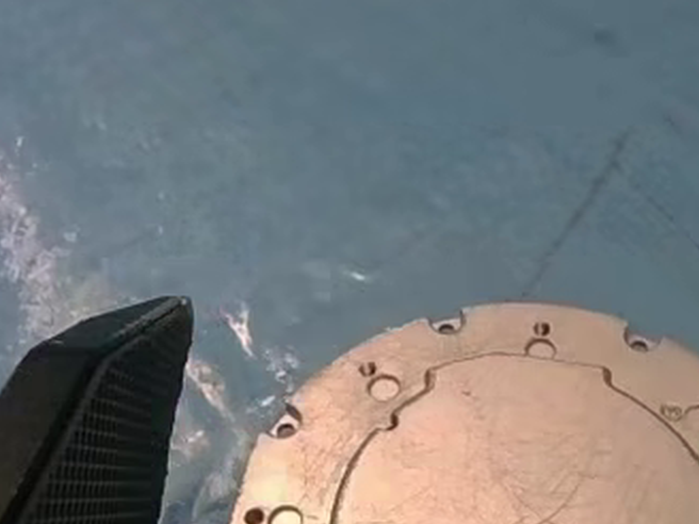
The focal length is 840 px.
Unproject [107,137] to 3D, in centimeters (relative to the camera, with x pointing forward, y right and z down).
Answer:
(26.2, -7.5, -3.9)

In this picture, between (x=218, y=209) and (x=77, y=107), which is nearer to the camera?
(x=218, y=209)

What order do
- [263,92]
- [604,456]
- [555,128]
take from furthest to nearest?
1. [263,92]
2. [555,128]
3. [604,456]

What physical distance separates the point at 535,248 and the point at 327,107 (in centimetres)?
8.4

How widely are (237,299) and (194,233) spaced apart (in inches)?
1.09

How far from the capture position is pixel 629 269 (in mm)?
206

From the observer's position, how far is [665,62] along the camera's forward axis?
0.253 metres

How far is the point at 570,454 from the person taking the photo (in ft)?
0.425

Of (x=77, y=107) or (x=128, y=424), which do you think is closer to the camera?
(x=128, y=424)

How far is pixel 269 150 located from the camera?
25.0 centimetres

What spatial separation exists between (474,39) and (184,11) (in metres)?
0.107

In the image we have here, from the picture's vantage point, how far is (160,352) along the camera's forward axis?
0.312 feet

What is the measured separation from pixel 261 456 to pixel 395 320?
0.234 ft

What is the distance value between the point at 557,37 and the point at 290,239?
0.115 metres

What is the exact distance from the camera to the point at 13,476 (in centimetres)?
6.7

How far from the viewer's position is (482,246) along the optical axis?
0.710 ft

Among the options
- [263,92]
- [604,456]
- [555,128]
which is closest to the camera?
[604,456]

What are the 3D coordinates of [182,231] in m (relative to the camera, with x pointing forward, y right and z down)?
(0.232, -0.046, -0.009)

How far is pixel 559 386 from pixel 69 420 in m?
0.089

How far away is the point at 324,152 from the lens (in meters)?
0.246

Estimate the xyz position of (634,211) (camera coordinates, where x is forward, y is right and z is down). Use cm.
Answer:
(21.7, 7.5, -1.3)

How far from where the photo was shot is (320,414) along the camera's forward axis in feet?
0.476
